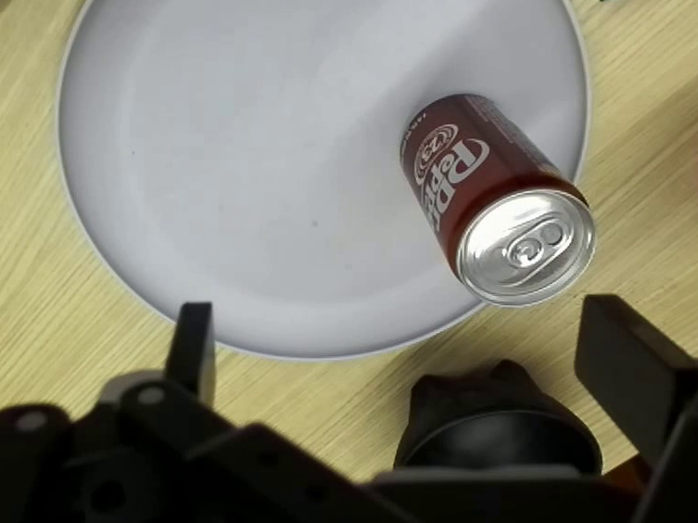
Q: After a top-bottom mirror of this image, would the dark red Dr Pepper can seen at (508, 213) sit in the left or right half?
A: right
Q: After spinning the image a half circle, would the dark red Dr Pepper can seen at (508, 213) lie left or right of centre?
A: left
